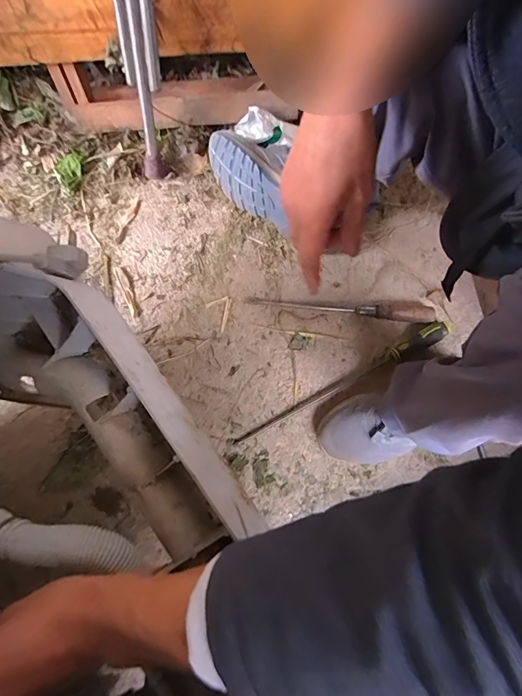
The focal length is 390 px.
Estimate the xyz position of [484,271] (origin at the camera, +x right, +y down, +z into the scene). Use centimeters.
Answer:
(25.6, -8.7, 44.9)

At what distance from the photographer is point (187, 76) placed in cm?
73.4

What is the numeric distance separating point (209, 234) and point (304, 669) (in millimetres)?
629

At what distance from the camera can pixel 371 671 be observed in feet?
0.570

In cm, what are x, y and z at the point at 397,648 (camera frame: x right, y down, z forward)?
(6.0, 13.2, 17.2)

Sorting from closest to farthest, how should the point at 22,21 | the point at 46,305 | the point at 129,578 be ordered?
the point at 129,578, the point at 46,305, the point at 22,21

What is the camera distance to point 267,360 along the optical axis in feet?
2.143

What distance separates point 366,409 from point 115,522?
418 millimetres

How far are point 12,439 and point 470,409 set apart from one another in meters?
0.651

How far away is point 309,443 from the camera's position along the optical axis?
2.064 feet

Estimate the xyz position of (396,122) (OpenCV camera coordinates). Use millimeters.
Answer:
(138, -230, 400)

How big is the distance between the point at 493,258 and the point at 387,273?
0.261 m

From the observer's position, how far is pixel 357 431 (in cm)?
57.9

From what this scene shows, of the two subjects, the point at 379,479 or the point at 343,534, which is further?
the point at 379,479

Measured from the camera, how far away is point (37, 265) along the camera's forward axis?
1.089ft

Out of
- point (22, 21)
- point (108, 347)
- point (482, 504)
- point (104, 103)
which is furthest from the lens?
point (104, 103)

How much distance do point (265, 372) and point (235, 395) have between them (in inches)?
2.46

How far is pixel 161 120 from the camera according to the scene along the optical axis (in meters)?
0.686

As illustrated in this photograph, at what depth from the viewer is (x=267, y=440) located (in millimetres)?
628

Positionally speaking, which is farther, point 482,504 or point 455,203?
point 455,203

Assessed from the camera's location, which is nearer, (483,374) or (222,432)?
(483,374)

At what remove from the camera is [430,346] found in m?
0.654

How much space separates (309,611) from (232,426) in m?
0.442
